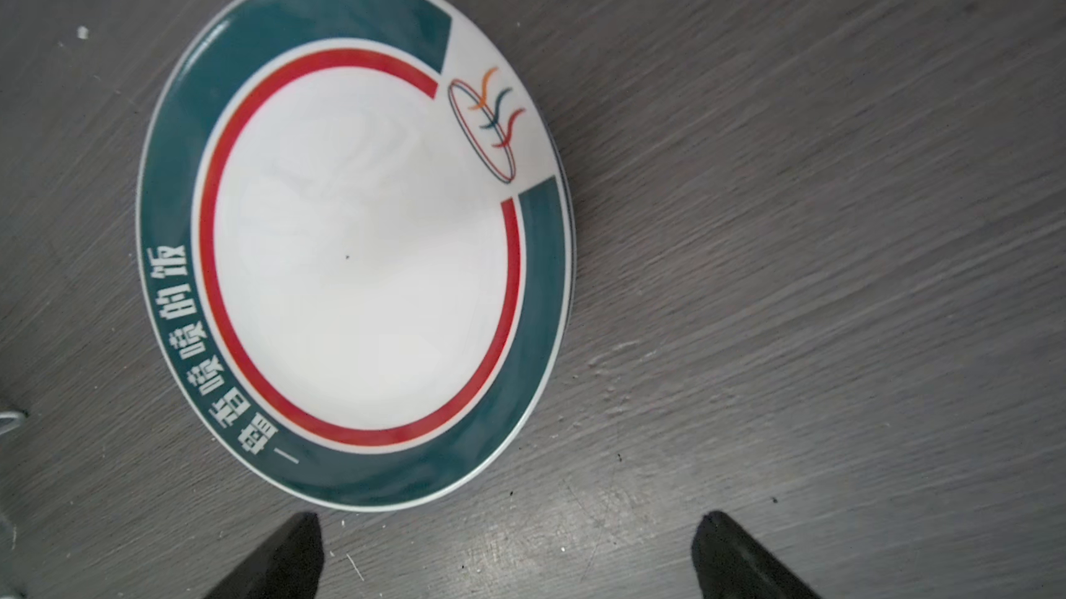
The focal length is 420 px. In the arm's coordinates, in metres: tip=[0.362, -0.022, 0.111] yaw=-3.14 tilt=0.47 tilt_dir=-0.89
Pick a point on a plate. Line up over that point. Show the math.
Plate: at (358, 229)
Where the gripper would land: (586, 391)
Gap right in the picture ≈ -0.098 m
Gap up in the picture ≈ 0.066 m
Picture right, in the arm's axes = (cos(yaw), sin(yaw)) = (cos(-3.14), sin(-3.14)) = (-1.000, -0.002)
Picture up, in the arm's axes = (-sin(yaw), cos(yaw)) = (0.002, -1.000)
Move = gap right × picture right + gap up × picture up = -0.098 × (-1.000, -0.002) + 0.066 × (0.002, -1.000) = (0.098, -0.066) m
Goal = tip + move = (0.362, -0.022) + (0.098, -0.066) = (0.460, -0.088) m
Length of the move = √(0.098² + (-0.066)²) = 0.118 m
Lined up before moving (within 0.02 m)? 0.118 ≥ 0.02, so no
